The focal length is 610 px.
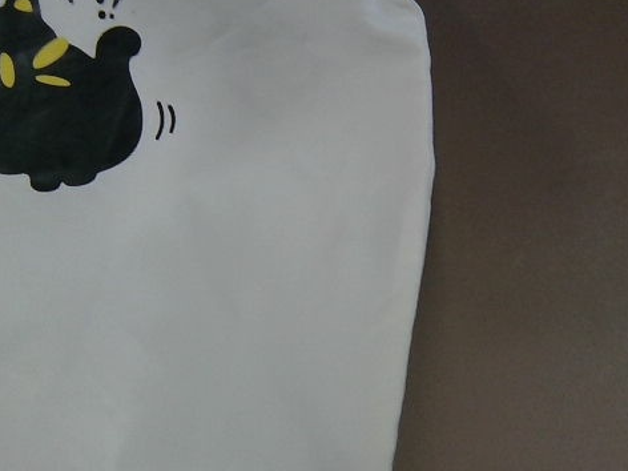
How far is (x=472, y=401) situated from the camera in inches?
13.46

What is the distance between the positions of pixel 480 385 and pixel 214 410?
5.95 inches

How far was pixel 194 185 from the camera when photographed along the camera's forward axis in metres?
0.350

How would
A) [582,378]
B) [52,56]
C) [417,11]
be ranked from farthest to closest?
[52,56], [582,378], [417,11]

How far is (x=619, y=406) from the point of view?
0.322 m

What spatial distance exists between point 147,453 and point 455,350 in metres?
0.195

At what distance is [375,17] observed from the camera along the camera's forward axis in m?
0.308

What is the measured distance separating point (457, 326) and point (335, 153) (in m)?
0.115

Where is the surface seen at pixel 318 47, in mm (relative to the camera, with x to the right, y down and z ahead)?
(2, -98, 320)

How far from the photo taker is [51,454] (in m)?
0.395

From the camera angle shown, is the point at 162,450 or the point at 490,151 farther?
the point at 162,450

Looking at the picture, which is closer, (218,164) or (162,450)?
(218,164)

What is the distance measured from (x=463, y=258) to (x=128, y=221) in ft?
0.648

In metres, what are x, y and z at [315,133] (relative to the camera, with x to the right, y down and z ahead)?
(0.001, -0.055, 0.328)

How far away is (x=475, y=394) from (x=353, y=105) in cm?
17.2

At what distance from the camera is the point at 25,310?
0.402m

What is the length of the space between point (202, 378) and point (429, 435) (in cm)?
13.4

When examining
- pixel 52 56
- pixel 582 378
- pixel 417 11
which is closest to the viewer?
pixel 417 11

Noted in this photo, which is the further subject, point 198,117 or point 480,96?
point 198,117

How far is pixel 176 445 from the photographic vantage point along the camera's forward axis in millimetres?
368

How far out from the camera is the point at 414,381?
0.348 m

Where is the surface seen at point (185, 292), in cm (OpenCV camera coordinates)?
(-7.5, 3.3, 36.2)

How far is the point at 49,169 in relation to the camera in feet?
1.246
